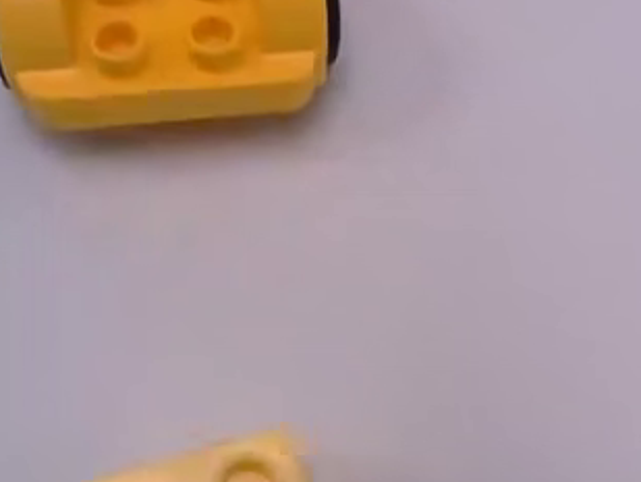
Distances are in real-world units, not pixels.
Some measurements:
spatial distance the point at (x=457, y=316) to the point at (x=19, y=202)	8.3 cm.
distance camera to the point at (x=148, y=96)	14.1 cm.
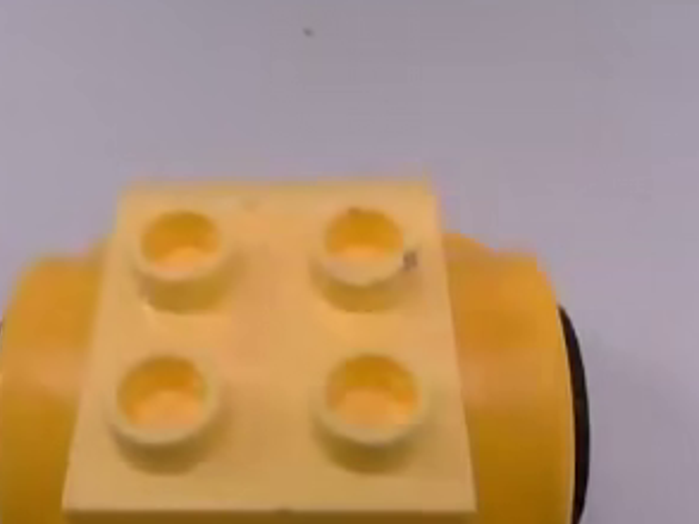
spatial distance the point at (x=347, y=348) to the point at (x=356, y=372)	0.3 cm.
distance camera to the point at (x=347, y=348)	7.9 cm.
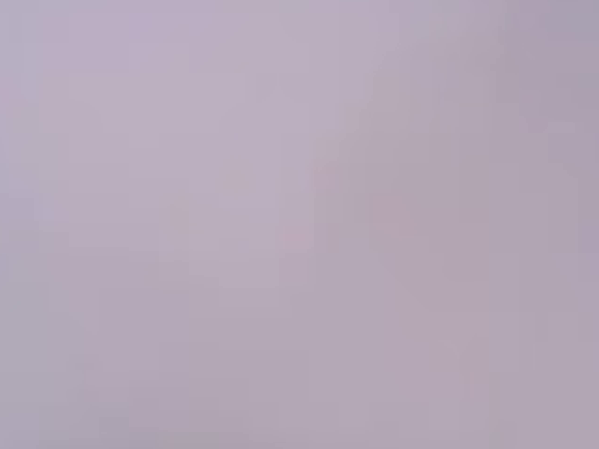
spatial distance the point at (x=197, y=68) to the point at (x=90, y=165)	6.5 cm.
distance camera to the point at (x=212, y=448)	26.0 cm.
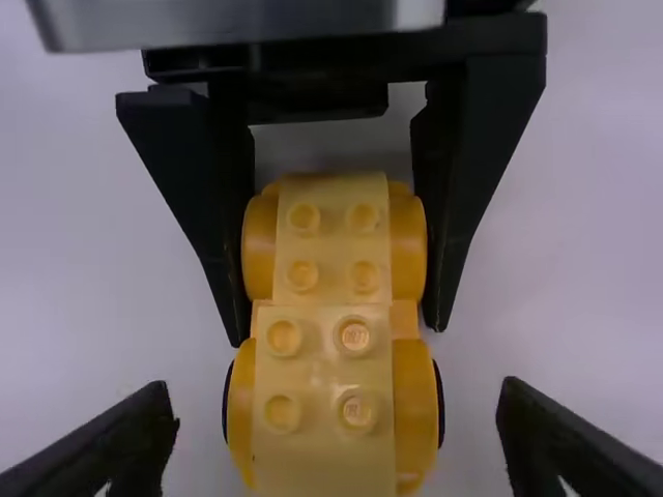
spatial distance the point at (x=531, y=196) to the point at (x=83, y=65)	20.9 cm.
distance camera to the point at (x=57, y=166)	17.2 cm.
